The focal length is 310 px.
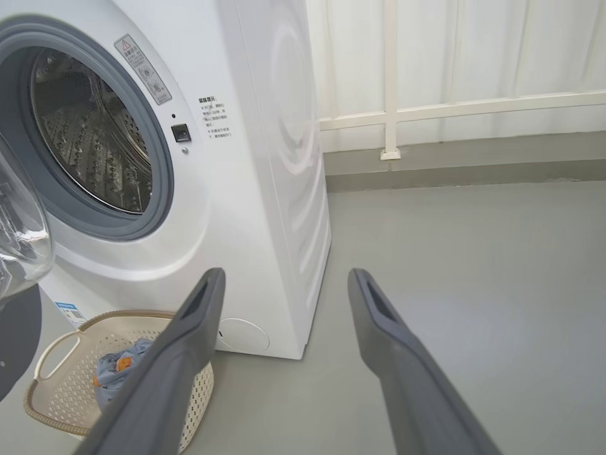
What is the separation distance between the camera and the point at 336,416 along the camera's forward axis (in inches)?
19.18

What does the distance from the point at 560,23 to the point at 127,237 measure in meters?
1.209

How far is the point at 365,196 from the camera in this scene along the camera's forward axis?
3.617 ft

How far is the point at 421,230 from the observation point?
0.875 meters

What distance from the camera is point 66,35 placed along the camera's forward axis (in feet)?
1.086

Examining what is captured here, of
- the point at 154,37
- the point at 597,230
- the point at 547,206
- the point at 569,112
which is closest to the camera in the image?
the point at 154,37

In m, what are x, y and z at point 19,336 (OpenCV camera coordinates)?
(-0.363, 0.141, 0.362)

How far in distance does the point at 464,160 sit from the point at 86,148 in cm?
106.2

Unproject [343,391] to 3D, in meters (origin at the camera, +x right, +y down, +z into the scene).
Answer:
(0.066, 0.270, 0.520)

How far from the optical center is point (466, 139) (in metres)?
1.191

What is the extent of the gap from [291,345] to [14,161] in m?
0.484

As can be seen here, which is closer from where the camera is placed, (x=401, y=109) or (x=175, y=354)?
(x=175, y=354)

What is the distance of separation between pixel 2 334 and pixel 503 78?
51.17 inches

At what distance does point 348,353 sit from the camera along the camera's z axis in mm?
582

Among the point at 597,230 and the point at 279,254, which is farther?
the point at 597,230

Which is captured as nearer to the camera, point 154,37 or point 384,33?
point 154,37

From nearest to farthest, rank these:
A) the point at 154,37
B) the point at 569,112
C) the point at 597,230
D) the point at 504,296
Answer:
the point at 154,37
the point at 504,296
the point at 597,230
the point at 569,112

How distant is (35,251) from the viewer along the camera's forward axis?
1.118 ft

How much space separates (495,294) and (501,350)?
13.7 centimetres

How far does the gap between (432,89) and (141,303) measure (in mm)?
1045

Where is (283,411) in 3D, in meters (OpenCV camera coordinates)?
(-0.031, 0.298, 0.504)

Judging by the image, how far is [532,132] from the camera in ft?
3.707

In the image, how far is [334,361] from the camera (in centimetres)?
57.1
